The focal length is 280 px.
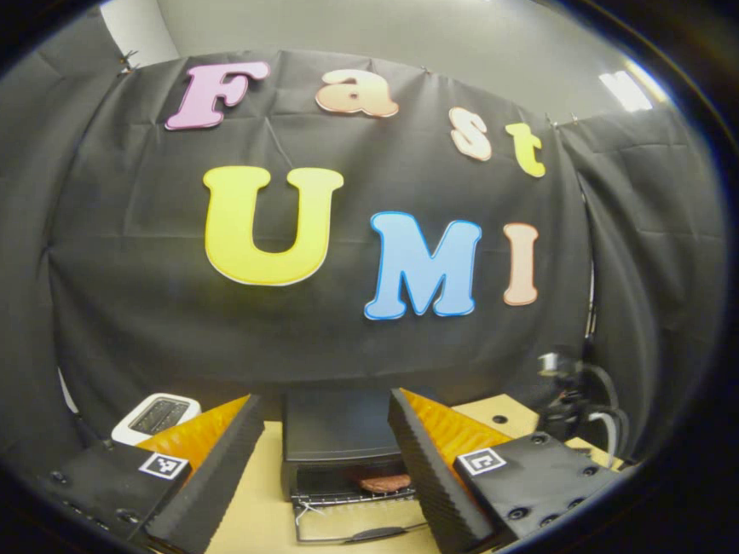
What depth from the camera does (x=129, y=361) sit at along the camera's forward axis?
0.493 metres

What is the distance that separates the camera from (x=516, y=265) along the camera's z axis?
33.15 inches

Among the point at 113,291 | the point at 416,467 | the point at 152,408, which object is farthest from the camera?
the point at 113,291

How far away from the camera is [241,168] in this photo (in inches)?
22.47

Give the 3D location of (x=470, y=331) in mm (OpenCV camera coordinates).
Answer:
(324, 189, 803)

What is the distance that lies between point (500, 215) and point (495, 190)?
0.311 ft

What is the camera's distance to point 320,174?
632 mm

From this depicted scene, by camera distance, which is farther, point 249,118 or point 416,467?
point 249,118

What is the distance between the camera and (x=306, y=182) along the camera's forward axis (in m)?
0.622

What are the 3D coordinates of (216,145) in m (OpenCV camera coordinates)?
(-0.380, -0.395, 0.548)

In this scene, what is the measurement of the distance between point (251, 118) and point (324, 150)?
0.232 meters

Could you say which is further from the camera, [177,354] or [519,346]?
[519,346]

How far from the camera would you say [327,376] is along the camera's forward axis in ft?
2.206

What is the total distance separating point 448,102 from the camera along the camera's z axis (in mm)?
746

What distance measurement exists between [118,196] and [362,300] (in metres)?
0.741

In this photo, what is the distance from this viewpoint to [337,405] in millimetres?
491

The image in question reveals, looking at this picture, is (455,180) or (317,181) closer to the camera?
(317,181)

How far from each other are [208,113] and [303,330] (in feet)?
2.422

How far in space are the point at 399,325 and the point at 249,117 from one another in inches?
30.16

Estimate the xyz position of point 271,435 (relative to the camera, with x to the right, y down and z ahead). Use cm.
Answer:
(-23.1, 47.3, 56.2)

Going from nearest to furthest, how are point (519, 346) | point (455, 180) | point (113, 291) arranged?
point (113, 291) → point (455, 180) → point (519, 346)

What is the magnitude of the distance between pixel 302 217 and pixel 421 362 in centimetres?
56.1

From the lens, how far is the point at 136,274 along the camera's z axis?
1.601 feet
